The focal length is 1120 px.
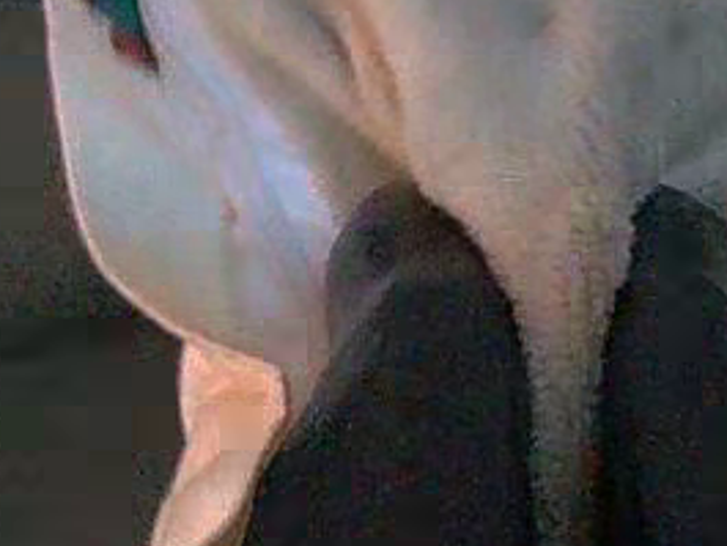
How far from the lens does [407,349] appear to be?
0.069 metres

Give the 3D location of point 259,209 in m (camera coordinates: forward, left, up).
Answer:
(0.119, 0.011, 0.007)

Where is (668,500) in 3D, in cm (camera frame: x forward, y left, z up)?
(6.1, -1.7, -1.2)

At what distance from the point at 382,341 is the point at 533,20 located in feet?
0.132

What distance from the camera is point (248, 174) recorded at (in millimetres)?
121

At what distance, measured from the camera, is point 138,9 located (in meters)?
0.133

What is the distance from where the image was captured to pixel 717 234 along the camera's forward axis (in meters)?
0.081

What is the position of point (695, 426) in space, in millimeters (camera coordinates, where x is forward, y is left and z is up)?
(65, -19, -9)

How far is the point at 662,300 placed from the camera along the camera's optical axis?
0.072m

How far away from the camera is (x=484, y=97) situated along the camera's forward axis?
8.6 centimetres

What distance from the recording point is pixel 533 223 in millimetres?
78

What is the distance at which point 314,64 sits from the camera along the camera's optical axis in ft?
0.369

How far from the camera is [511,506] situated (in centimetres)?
6.1
